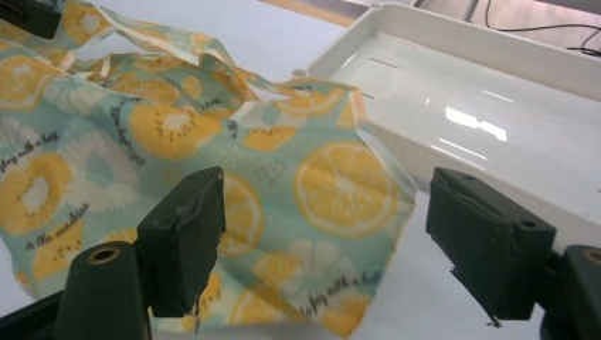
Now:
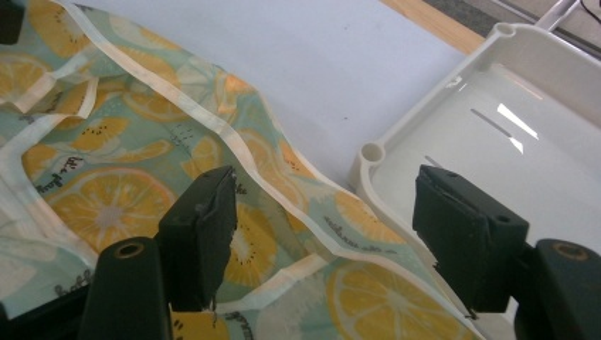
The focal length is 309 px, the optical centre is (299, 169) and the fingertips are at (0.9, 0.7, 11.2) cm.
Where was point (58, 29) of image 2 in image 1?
[78, 29]
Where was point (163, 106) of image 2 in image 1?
[158, 65]
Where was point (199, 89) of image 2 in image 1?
[180, 42]
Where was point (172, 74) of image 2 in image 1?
[162, 36]
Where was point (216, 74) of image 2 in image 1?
[189, 34]
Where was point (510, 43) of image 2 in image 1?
[384, 16]
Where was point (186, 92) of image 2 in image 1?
[173, 44]
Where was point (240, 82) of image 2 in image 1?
[205, 36]
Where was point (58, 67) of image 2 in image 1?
[79, 47]
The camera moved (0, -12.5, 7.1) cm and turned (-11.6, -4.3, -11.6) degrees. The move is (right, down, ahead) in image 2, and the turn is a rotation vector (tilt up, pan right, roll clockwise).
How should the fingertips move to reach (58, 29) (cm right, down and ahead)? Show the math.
Same point in image 1: (78, 29)
Lens distortion: small
Corrected for the turn = (78, 29) rotated by (11.6, 4.3, 11.6) degrees = (125, -91)
Disparity in y = -91 - 29 = -120 px
Pixels from centre = -91 - 169 = -260 px
Depth = (focal length × move down - pixels from centre × move ahead) / disparity = (309 × (-12.5) - (-260) × 7.1) / (-120) = (-3862.5 - (-1846)) / (-120) = -2016.5 / (-120) = 16.8 cm
Right of the camera = (x - centre x) × depth / focal length = (58 - 299) × 16.8 / 309 = -13.1 cm
Down from the camera = (y - centre y) × depth / focal length = (29 - 169) × 16.8 / 309 = -7.6 cm
Offset = (right, down, depth) - fingertips = (-13.1, -7.6, 16.8) - (0.9, 0.7, 11.2) = (-14.0, -8.3, 5.6) cm
Is that point where the fingertips would close? no
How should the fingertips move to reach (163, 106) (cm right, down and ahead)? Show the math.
Same point in image 1: (158, 65)
Lens distortion: small
Corrected for the turn = (158, 65) rotated by (11.6, 4.3, 11.6) degrees = (204, -33)
Disparity in y = -33 - 106 = -139 px
Pixels from centre = -33 - 169 = -202 px
Depth = (focal length × move down - pixels from centre × move ahead) / disparity = (309 × (-12.5) - (-202) × 7.1) / (-139) = (-3862.5 - (-1434.2)) / (-139) = -2428.3 / (-139) = 17.5 cm
Right of the camera = (x - centre x) × depth / focal length = (163 - 299) × 17.5 / 309 = -7.7 cm
Down from the camera = (y - centre y) × depth / focal length = (106 - 169) × 17.5 / 309 = -3.6 cm
Offset = (right, down, depth) - fingertips = (-7.7, -3.6, 17.5) - (0.9, 0.7, 11.2) = (-8.6, -4.3, 6.3) cm
Is that point where the fingertips would close? no
